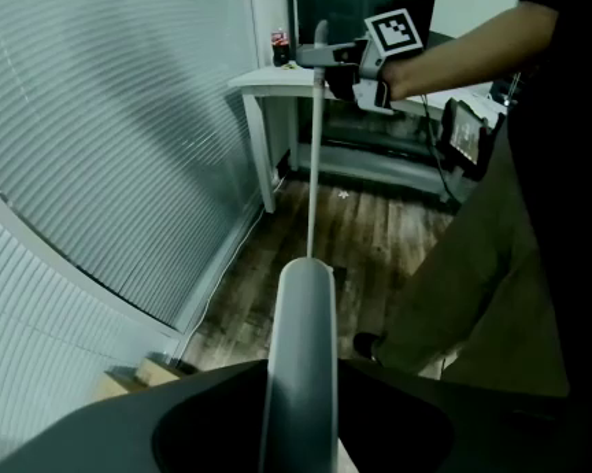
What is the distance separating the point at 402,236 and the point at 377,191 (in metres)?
0.415

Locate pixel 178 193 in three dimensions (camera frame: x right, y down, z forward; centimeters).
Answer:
(-41.4, -15.9, 68.4)

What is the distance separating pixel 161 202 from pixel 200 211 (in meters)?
0.210

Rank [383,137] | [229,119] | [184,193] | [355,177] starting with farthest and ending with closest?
[383,137], [355,177], [229,119], [184,193]

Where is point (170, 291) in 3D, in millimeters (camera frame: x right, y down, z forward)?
(-489, 202, 711)

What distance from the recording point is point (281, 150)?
4.688ft

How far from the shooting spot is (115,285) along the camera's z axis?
47.8 cm

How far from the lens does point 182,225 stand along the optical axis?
0.731 m

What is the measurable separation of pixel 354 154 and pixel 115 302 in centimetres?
165.8

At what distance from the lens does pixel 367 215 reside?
123.0 cm

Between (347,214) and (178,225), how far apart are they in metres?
0.917

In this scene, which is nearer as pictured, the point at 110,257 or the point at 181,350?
the point at 110,257

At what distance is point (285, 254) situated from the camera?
1063mm

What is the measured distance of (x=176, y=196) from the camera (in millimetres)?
673

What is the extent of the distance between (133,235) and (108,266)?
11.7cm

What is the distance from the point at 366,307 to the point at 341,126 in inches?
68.45

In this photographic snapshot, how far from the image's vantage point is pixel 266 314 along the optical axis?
85.8 centimetres

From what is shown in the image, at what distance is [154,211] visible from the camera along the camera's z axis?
0.592 meters

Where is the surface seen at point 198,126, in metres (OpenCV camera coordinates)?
(-0.358, -0.413, 0.695)

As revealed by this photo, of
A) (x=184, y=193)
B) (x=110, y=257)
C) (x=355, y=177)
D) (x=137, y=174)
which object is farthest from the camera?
(x=355, y=177)

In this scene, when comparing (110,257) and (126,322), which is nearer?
(110,257)

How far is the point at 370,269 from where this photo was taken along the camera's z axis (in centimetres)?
98.8

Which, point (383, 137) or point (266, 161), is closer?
point (266, 161)
